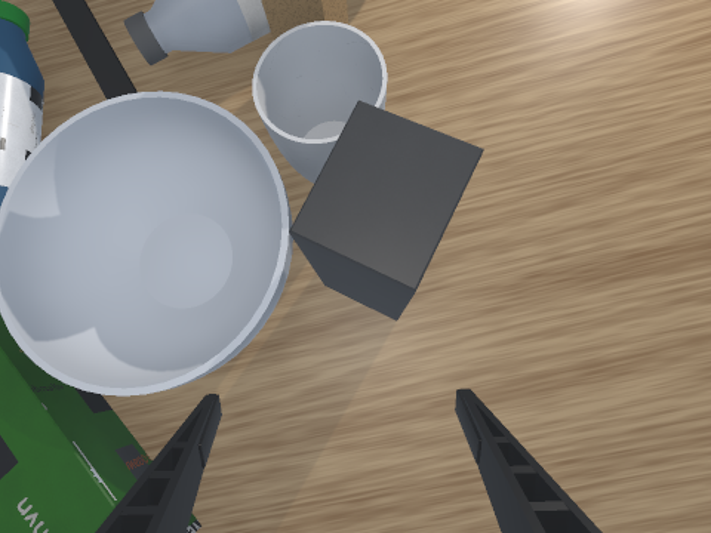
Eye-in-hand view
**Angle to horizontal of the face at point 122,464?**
about 90°

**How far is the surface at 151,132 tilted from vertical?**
about 23°

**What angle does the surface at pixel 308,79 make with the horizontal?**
about 85°

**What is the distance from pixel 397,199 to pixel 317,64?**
about 13.1 cm

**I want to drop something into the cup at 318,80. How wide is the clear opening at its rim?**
about 6.1 cm

